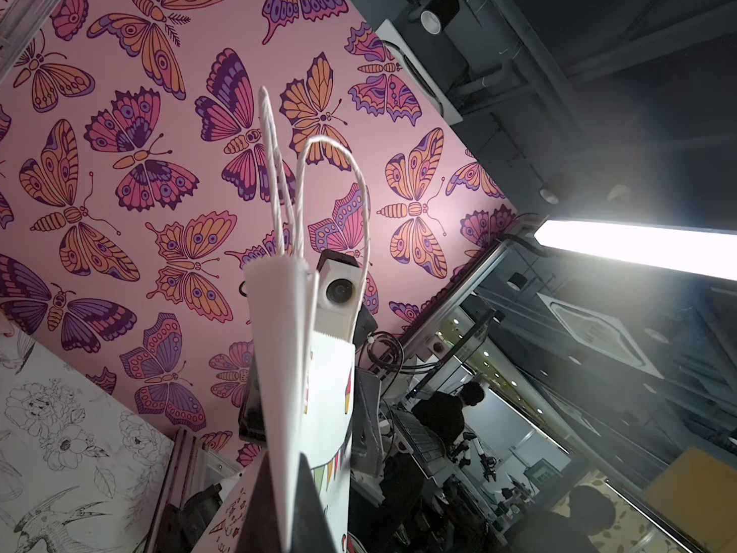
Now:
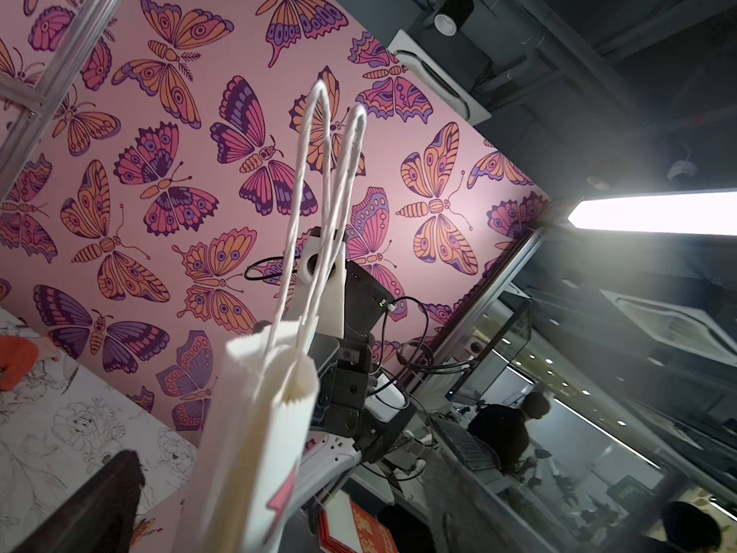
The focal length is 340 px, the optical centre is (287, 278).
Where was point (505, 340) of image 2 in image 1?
[464, 345]
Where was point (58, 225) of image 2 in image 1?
[15, 188]
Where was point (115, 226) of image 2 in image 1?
[82, 196]
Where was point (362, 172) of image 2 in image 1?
[347, 167]
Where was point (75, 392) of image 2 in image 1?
[30, 372]
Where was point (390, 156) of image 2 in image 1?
[377, 154]
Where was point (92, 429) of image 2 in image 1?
[49, 412]
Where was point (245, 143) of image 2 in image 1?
[231, 122]
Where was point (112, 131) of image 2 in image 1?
[84, 90]
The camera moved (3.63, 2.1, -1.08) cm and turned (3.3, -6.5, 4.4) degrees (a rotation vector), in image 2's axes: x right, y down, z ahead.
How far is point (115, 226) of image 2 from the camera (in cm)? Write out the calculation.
Match in image 1: (82, 196)
Lens distortion: small
With the camera's turn undone = (82, 196) rotated by (-3.3, 6.5, -4.4) degrees = (129, 234)
Shift in x = 129 - 115 = 14 px
Pixels from centre = 129 - 287 = -158 px
Depth = (focal length * move right - pixels from centre * move ahead) / shift = (340 * 3.63 - (-158) * (-1.08)) / 14 = (1234.2 - 170.64) / 14 = 1063.56 / 14 = 76.0 cm
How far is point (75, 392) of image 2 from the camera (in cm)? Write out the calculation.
Match in image 1: (30, 372)
Lens distortion: small, but non-square pixels can throw off triangulation
Estimated depth: about 67.9 cm
